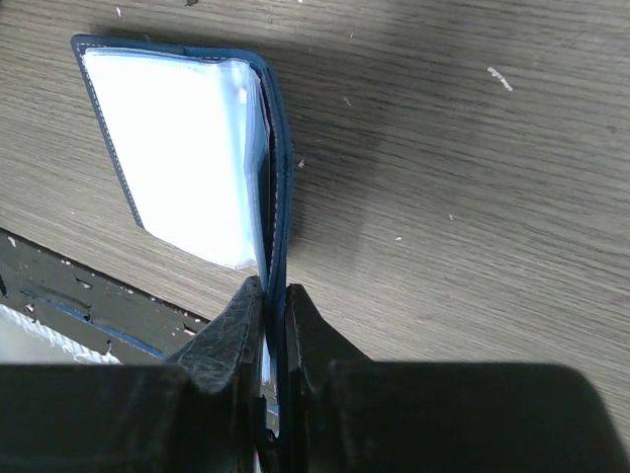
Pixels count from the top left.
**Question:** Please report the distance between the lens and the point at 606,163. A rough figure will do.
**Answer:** about 136 mm

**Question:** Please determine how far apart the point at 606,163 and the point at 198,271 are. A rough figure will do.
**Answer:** about 195 mm

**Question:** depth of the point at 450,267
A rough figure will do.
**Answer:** about 180 mm

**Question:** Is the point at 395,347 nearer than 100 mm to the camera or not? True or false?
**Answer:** false

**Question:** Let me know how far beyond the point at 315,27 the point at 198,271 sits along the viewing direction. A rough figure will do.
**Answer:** about 103 mm

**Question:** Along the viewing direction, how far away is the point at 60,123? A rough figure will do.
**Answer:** about 219 mm

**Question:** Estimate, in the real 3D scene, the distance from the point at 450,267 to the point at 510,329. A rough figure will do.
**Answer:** about 38 mm

